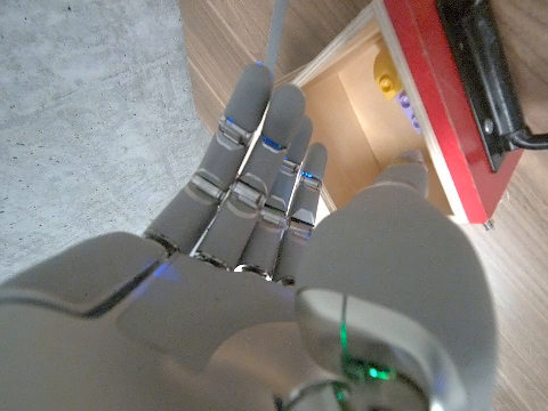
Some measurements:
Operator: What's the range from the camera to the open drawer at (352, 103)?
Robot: 24.4 centimeters.
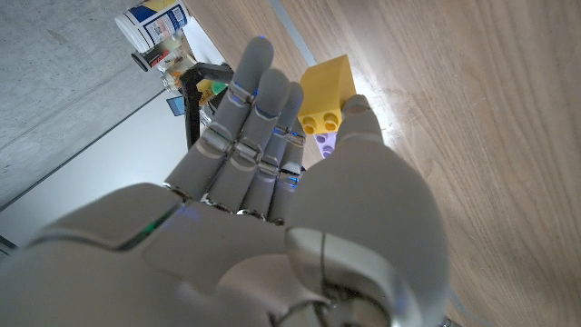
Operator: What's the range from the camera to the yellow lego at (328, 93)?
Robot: 13.0 centimeters.
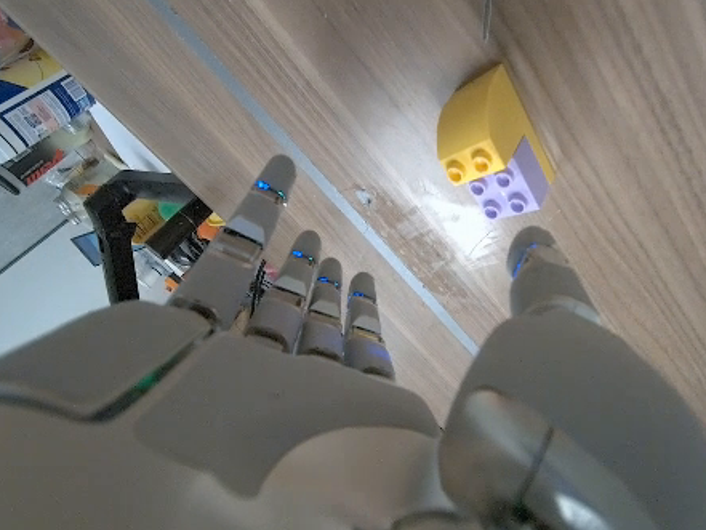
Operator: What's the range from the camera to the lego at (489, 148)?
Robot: 15.2 centimeters.
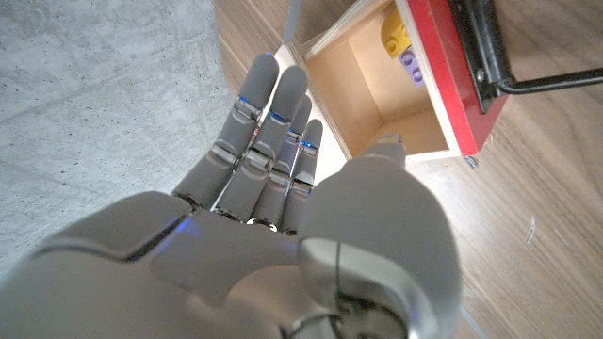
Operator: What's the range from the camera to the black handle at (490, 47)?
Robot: 12.9 centimeters.
